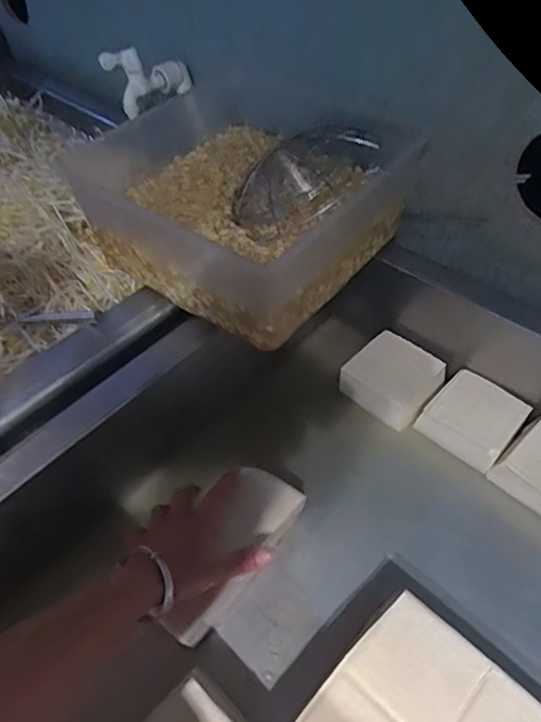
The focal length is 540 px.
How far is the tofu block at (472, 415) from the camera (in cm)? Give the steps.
Endpoints: (436, 394), (509, 443)
Real size ~ 10.8 cm
Apparent size = sqrt((509 - 436)**2 + (443 - 394)**2) = 88 px
Depth = focal length * real size / apparent size = 540 * 10.8 / 88 = 66.3 cm
